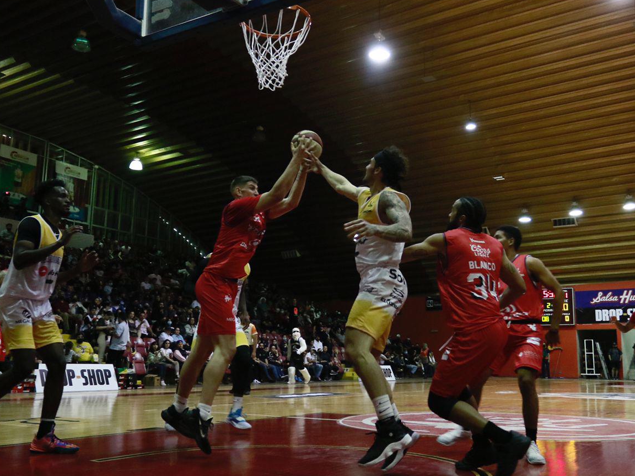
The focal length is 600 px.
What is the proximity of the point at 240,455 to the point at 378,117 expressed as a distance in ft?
48.8

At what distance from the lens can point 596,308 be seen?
23756 mm

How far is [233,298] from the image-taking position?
463cm

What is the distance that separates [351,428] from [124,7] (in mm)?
8686

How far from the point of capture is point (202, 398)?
4368 millimetres

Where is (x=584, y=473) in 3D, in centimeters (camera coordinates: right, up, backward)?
(165, -146, -362)

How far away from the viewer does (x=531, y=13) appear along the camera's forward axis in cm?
1386

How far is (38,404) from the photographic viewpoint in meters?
9.15

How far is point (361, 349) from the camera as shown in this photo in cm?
383

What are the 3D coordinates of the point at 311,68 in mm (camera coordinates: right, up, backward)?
(-149, 4661, -16738)

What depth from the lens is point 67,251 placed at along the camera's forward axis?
69.6 ft

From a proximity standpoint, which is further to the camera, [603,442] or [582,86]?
[582,86]

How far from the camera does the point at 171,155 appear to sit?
76.2ft

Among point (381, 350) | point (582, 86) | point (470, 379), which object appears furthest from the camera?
point (582, 86)

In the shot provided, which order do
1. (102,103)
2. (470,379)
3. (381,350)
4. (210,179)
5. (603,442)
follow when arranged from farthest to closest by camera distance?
(210,179)
(102,103)
(603,442)
(381,350)
(470,379)

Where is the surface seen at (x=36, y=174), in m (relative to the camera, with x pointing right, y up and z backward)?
(-10.83, 2.45, -23.92)

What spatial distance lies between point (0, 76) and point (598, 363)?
79.5 ft

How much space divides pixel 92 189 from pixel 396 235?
81.7ft

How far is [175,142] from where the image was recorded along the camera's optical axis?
22060 millimetres

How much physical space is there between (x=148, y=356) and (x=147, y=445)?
1120cm

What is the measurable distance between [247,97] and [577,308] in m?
15.7

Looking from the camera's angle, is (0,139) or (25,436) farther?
(0,139)

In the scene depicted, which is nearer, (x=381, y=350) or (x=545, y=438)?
(x=381, y=350)
